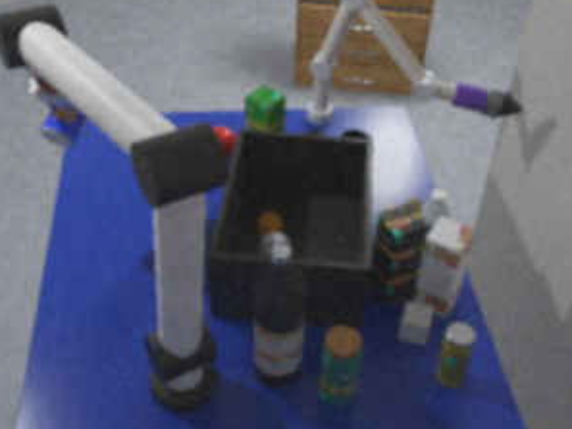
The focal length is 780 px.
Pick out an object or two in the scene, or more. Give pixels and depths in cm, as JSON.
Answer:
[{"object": "cube", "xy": [415, 322], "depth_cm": 148.4}, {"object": "bottle", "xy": [278, 320], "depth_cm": 130.5}, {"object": "box", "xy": [443, 264], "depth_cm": 147.7}, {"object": "jar", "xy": [339, 366], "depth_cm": 132.4}]

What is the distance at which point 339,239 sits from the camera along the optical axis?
5.650 feet

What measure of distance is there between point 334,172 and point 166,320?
66.4 cm

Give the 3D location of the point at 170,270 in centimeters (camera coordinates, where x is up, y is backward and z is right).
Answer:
(-8.0, -113.7, -16.4)

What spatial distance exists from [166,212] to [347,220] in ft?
2.58

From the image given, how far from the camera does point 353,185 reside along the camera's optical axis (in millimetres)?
1798

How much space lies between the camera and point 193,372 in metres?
1.37

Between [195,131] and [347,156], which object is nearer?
[195,131]

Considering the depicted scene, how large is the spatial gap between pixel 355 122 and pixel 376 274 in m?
0.61

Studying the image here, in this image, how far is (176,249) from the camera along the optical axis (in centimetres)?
109.5

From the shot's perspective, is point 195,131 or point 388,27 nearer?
point 195,131

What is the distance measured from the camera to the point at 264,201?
1.81 m

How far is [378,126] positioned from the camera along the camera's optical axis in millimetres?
2048

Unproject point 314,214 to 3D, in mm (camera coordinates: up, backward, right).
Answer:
(0, -1781, 66)

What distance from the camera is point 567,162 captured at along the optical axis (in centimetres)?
179.4

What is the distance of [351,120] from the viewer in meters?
2.06

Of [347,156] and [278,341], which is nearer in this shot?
[278,341]

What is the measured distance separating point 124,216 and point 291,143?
0.41 meters
